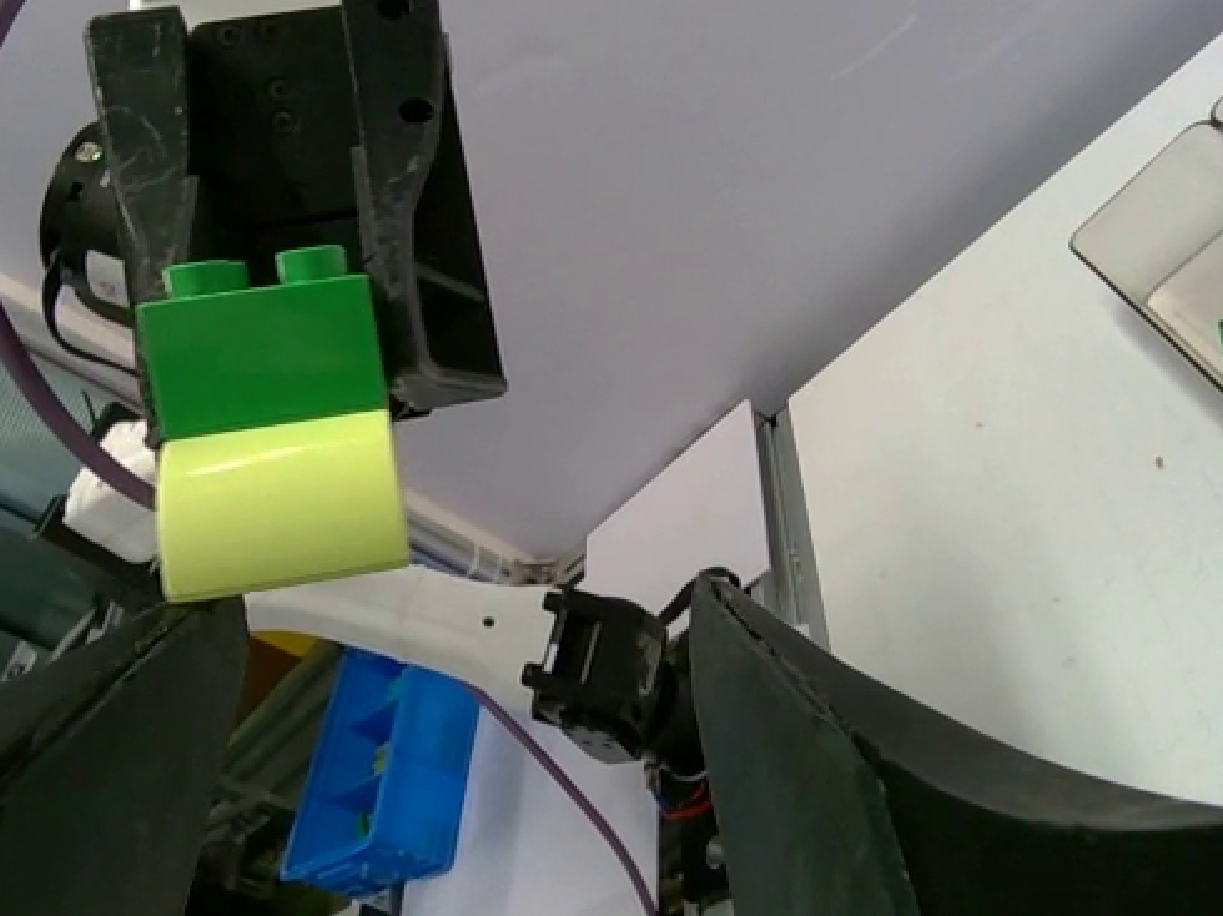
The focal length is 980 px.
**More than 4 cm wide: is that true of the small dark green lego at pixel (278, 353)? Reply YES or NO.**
NO

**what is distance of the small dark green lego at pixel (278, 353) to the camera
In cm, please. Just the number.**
13.6

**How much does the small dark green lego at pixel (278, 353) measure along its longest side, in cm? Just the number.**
3.2

